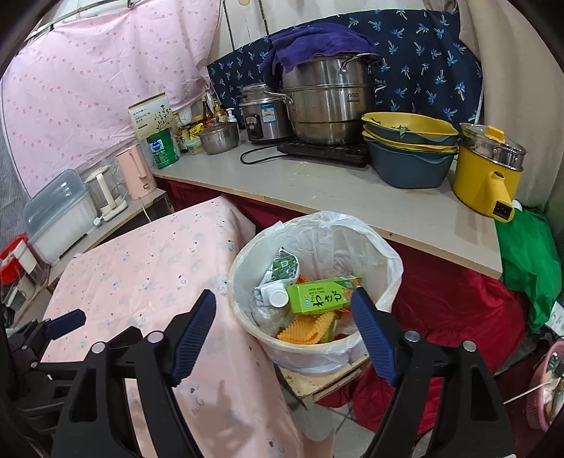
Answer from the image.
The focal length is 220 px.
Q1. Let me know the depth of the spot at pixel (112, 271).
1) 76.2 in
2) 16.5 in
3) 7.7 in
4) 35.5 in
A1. 2

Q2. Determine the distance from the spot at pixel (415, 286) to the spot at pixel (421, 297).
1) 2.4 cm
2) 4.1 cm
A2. 2

